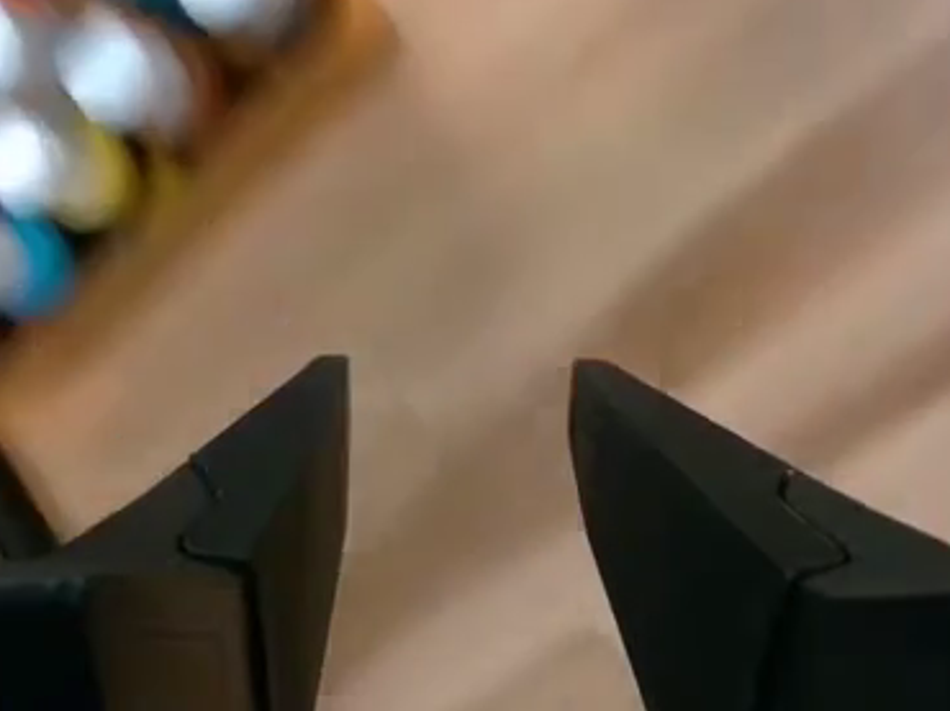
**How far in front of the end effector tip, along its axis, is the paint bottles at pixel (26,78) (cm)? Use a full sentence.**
Along the gripper's pointing direction, the paint bottles at pixel (26,78) lies ahead of the fingertips by 15.7 centimetres.

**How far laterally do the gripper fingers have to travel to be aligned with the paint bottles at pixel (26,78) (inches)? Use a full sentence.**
The lateral move that lines the hand up with the paint bottles at pixel (26,78) is 4.6 inches to the left.

